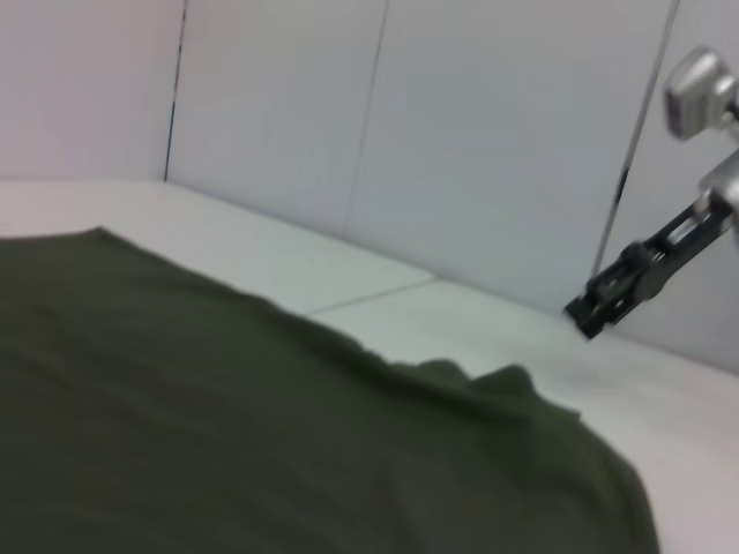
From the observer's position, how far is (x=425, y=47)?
97.4 cm

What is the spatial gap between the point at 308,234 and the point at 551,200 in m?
0.374

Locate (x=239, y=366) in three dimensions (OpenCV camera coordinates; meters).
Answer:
(-0.097, 0.068, 0.563)

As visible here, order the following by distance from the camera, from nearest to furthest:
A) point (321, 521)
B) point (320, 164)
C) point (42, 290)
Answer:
point (321, 521), point (42, 290), point (320, 164)

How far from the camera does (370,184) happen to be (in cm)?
105.7

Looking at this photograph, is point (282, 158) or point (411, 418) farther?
point (282, 158)

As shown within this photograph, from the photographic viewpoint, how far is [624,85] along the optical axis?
2.786 ft

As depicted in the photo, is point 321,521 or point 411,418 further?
point 411,418

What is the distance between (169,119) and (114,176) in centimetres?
14.0

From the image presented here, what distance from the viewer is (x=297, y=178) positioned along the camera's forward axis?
3.698 ft

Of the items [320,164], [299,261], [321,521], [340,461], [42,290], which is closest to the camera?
[321,521]

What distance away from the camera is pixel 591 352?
794 millimetres

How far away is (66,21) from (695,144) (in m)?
0.864

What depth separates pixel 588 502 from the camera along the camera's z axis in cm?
45.7

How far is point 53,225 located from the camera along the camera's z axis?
84.7 cm

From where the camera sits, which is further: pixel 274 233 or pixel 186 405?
pixel 274 233

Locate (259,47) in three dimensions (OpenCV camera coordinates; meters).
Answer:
(-0.162, -0.372, 1.122)

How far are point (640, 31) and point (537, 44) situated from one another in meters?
0.122

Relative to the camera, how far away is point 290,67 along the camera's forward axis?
3.599 ft

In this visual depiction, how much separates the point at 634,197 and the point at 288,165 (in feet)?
1.743

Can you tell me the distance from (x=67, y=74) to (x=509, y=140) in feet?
2.148

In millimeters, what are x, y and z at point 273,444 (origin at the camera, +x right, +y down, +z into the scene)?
(-57, 106, 456)

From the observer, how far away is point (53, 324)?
1.851 ft
